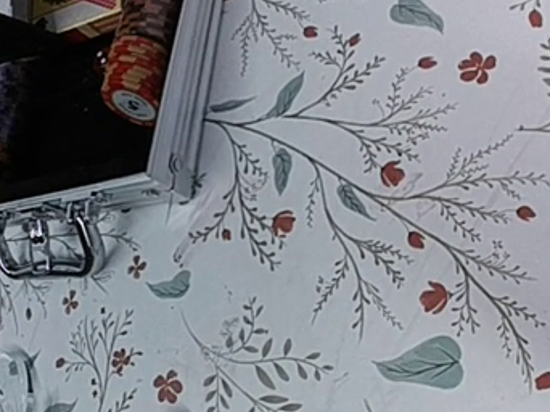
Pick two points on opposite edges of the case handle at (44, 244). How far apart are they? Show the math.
True size ≈ 3.7 cm
Edges: (41, 215), (49, 277)
Size in the image = √((49 − 41)² + (277 − 215)²) = 63 px
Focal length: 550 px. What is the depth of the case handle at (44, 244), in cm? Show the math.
Distance = focal length × true size / size in the image = 550 × 3.7 / 63 = 32.3 cm
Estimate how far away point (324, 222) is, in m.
0.23
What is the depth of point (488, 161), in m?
0.20
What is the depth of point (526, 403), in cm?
16.4
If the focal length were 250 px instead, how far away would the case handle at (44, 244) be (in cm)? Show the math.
Distance = focal length × true size / size in the image = 250 × 3.7 / 63 = 14.7 cm
